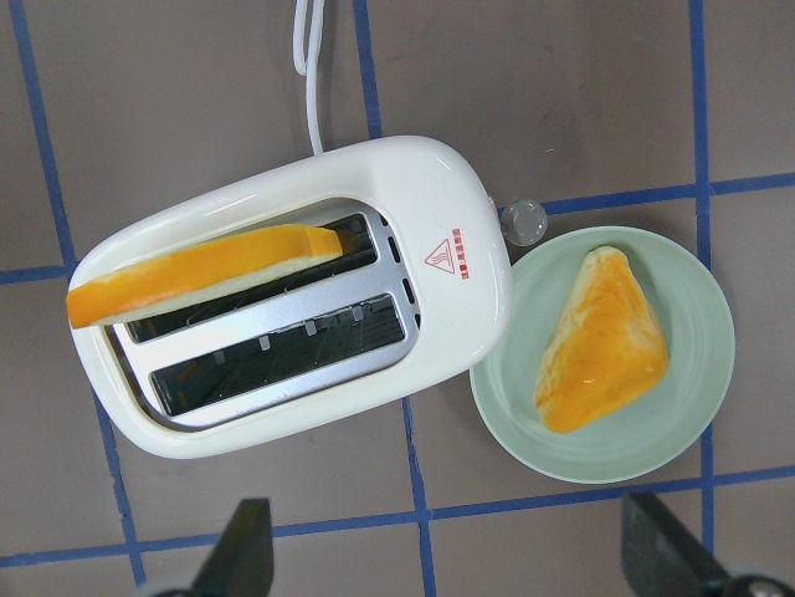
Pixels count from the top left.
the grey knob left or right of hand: Right
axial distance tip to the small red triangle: 0.125 metres
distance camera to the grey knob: 0.300 metres
